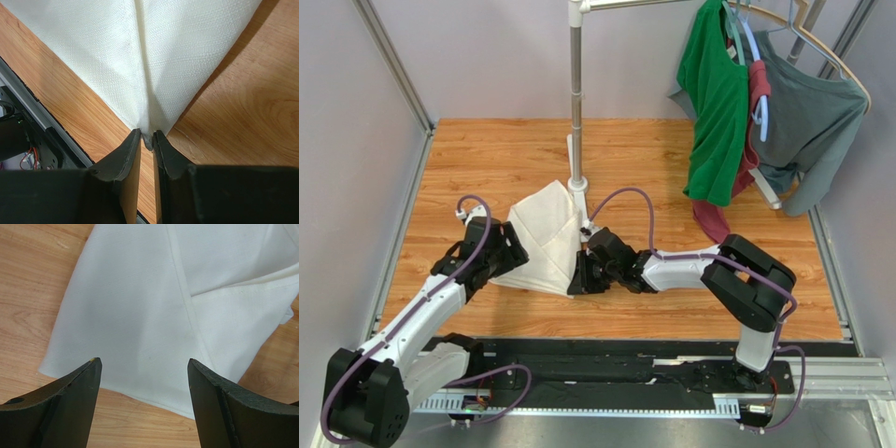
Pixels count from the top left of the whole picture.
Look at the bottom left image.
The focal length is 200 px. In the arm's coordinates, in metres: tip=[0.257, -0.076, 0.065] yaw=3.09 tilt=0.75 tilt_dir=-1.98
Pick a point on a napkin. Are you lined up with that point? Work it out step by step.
Napkin: at (153, 308)
Where the gripper would land if it went straight down: (128, 347)
Gap right in the picture: about 0.026 m
Gap up in the picture: about 0.037 m
Picture right, in the arm's axes = (cos(yaw), sin(yaw)) = (cos(3.09), sin(3.09)) = (-0.999, 0.052)
Picture up, in the arm's axes = (-sin(yaw), cos(yaw)) = (-0.052, -0.999)
Move = gap right * picture right + gap up * picture up = 0.026 * (-0.999, 0.052) + 0.037 * (-0.052, -0.999) = (-0.028, -0.036) m
New position = tip + move = (0.257, -0.076) + (-0.028, -0.036) = (0.229, -0.112) m
Length of the move = sqrt((-0.028)^2 + (-0.036)^2) = 0.046 m
Lined up (within 0.02 m)? 0.046 >= 0.02, so no
